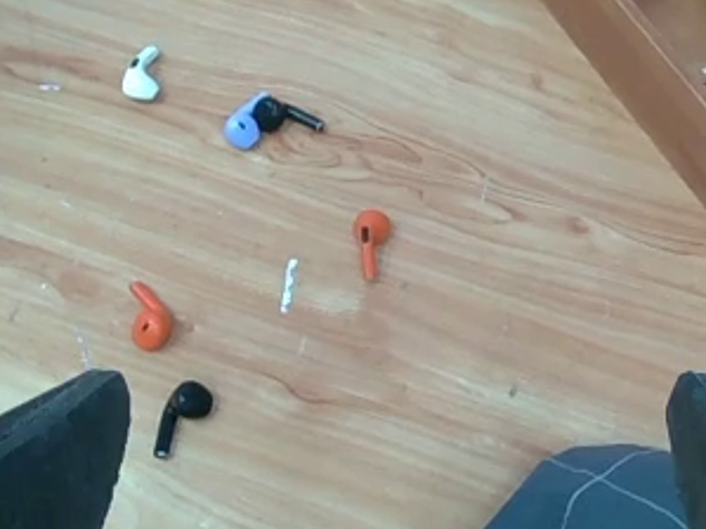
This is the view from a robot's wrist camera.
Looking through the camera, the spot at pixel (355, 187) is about 43 cm away.
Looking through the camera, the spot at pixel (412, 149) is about 44 cm away.
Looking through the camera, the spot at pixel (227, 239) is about 42 cm away.
